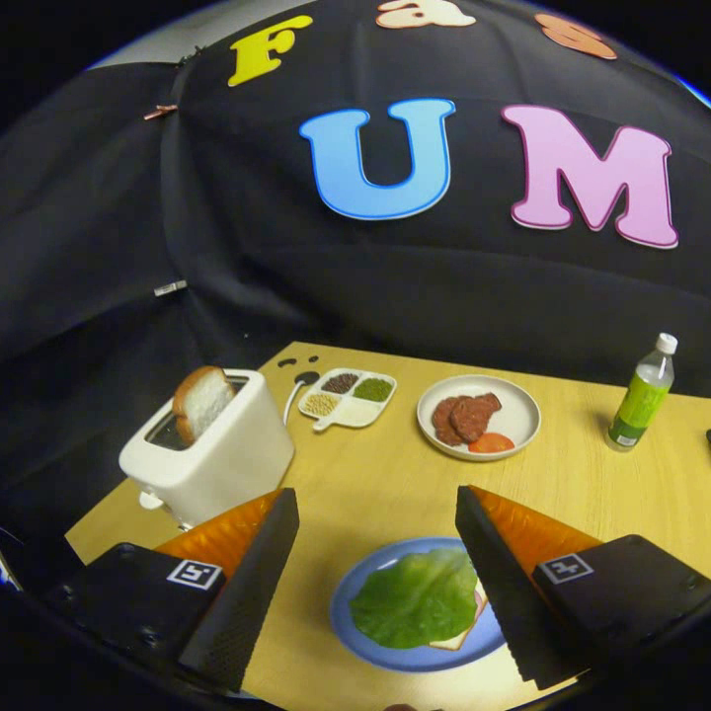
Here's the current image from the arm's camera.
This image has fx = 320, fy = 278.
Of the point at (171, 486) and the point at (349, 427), the point at (171, 486) is higher.
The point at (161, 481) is 6.7 in above the tabletop.
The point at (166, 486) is 6.6 in above the tabletop.
